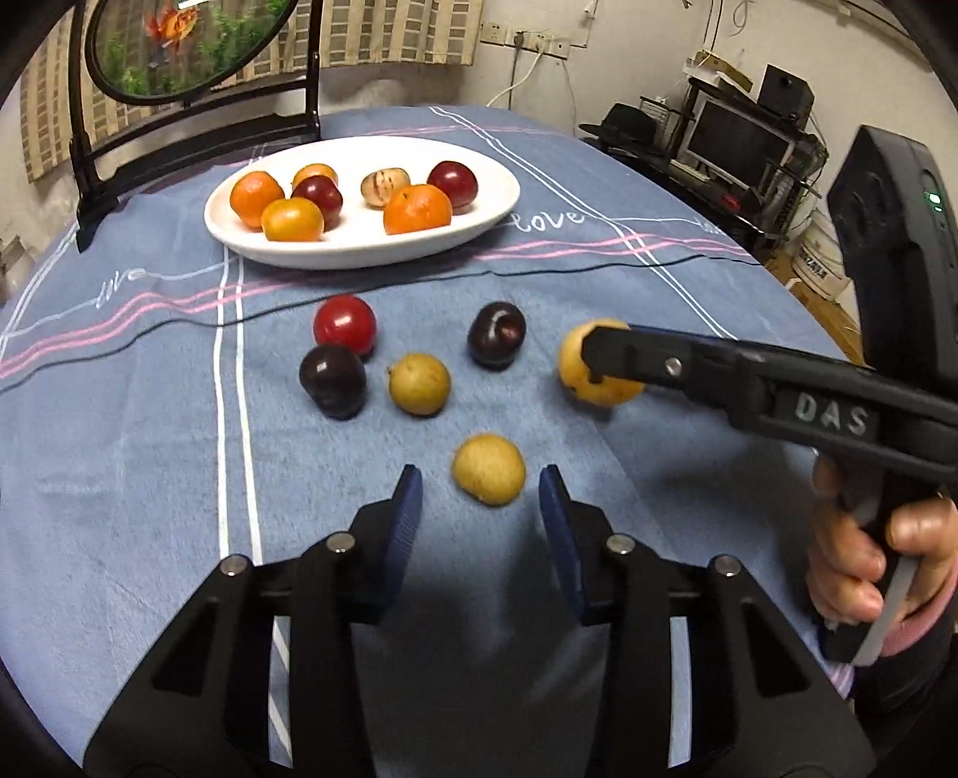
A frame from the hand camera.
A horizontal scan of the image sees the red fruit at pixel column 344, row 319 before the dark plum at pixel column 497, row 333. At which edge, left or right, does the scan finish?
Right.
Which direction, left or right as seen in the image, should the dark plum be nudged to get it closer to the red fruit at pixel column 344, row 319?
Left.
